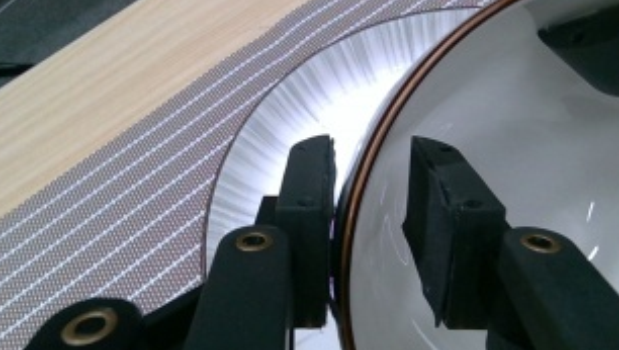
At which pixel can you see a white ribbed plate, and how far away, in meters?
(310, 94), 0.194 meters

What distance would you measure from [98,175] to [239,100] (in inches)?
3.27

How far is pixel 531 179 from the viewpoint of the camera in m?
0.13

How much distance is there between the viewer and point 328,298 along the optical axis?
78 mm

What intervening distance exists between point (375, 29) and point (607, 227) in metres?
0.12

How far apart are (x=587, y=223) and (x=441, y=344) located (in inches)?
2.33

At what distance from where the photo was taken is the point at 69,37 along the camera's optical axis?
140.2 cm

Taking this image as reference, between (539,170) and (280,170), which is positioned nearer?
(539,170)

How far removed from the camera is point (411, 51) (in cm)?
19.4

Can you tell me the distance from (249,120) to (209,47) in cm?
10.2

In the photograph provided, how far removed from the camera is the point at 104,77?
273 millimetres

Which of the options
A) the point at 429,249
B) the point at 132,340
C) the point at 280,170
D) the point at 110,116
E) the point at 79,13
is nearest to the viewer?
the point at 132,340

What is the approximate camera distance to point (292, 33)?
248 millimetres

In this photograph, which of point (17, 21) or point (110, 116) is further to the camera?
point (17, 21)

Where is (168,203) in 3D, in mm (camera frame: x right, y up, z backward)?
(-66, -13, -214)

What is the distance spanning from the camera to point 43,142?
0.26m

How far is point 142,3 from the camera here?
0.988ft

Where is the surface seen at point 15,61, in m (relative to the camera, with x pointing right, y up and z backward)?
(-0.920, 0.357, -1.404)
